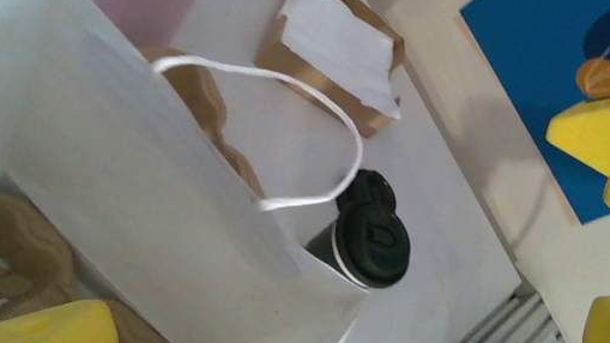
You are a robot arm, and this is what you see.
Is the brown cup carrier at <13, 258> inside a full-height crop that spans from the image's left edge to the gripper?
=> Yes.
If the camera had to dodge the white paper bag at <67, 116>, which way should it dodge, left or right?
=> Right.
After rotating the frame by 180°, which direction from the brown cup carrier, left or right, would you look to find the lid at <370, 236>?
=> Left.
